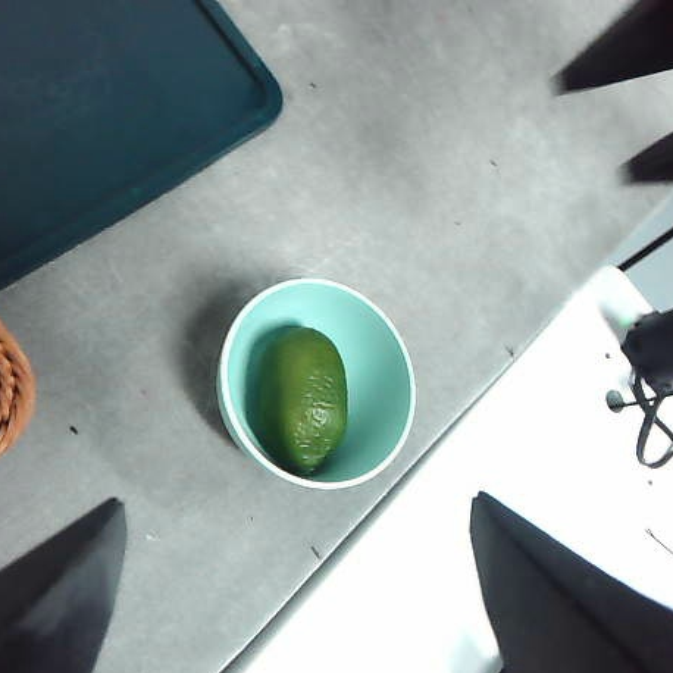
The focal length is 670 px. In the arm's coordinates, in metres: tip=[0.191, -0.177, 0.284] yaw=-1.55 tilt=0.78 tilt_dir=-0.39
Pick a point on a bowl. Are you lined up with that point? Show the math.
Bowl: at (381, 385)
Going straight down, the gripper lands at: (121, 569)
Error right in the picture ≈ 0.142 m
Error up in the picture ≈ 0.107 m
Picture right, in the arm's axes = (cos(yaw), sin(yaw)) = (cos(-1.55), sin(-1.55)) = (0.021, -1.000)
Picture up, in the arm's axes = (-sin(yaw), cos(yaw)) = (1.000, 0.021)
Move = error right * picture right + error up * picture up = 0.142 * (0.021, -1.000) + 0.107 * (1.000, 0.021) = (0.110, -0.140) m
Target = tip + move = (0.191, -0.177) + (0.110, -0.140) = (0.301, -0.317) m
Length of the move = sqrt(0.110^2 + (-0.140)^2) = 0.178 m
Lined up (within 0.02 m)? 0.178 >= 0.02, so no
